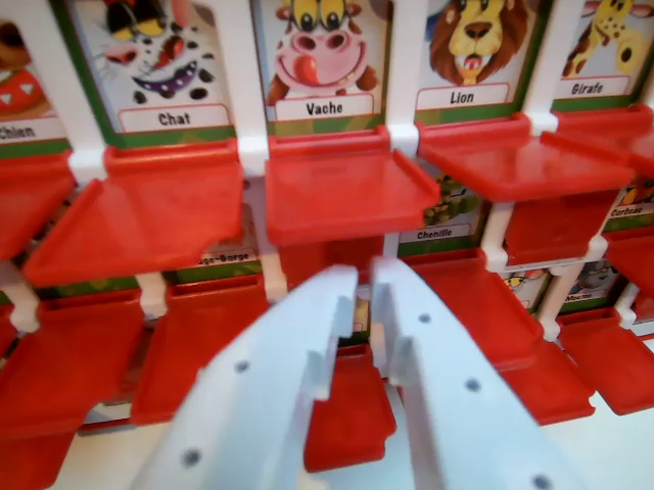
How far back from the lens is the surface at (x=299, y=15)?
Around 6.5 cm
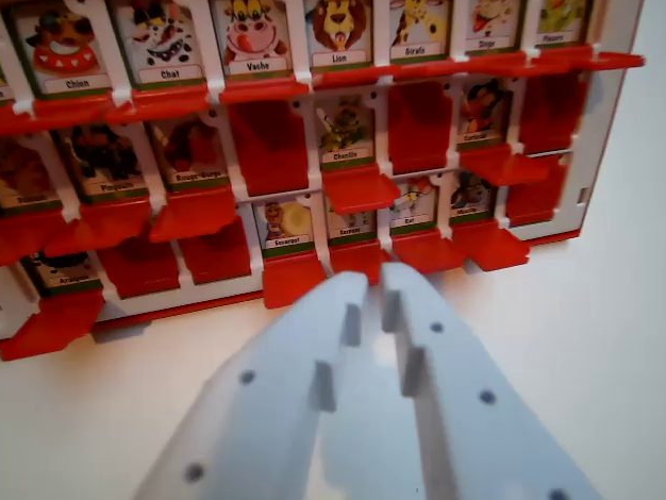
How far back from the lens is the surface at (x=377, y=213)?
Around 17.7 cm
